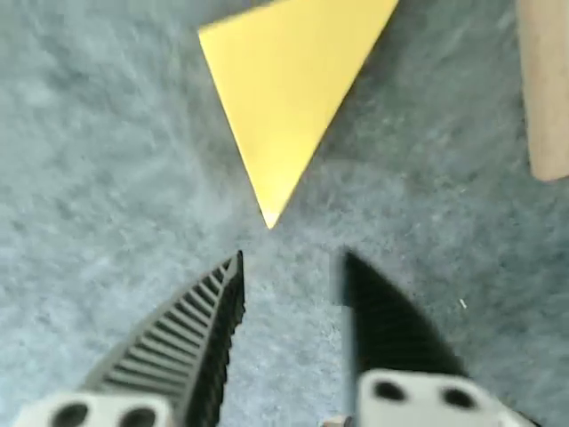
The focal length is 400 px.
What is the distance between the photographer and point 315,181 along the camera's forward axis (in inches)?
5.66

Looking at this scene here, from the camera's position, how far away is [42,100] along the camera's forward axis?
5.20 inches

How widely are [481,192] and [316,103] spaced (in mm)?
71

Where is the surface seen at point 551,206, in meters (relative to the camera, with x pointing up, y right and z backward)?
(0.001, 0.104, -0.153)

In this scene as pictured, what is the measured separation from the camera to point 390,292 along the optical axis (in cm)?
10.6

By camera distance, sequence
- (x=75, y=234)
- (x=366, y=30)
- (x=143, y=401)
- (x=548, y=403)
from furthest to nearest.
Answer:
1. (x=548, y=403)
2. (x=75, y=234)
3. (x=366, y=30)
4. (x=143, y=401)

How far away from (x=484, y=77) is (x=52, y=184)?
0.496ft

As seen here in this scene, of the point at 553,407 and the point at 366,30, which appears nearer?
the point at 366,30

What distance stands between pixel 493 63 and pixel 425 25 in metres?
0.026

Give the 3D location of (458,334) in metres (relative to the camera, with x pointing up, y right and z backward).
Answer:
(-0.056, 0.082, -0.182)

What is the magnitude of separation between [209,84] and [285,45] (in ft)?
0.090

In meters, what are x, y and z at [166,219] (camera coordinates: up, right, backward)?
(-0.004, -0.040, -0.150)

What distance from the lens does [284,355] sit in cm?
18.1

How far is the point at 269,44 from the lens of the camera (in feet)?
0.391

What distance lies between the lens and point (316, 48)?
0.120 m

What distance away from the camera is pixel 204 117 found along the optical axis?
134 mm

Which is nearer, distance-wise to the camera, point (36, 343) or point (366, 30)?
point (366, 30)

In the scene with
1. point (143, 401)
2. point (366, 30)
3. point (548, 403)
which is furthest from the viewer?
point (548, 403)

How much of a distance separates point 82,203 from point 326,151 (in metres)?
0.091

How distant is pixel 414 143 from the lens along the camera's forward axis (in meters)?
0.138

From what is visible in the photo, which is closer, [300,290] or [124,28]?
[124,28]

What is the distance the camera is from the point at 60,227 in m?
0.154

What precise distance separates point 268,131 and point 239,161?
0.056 ft
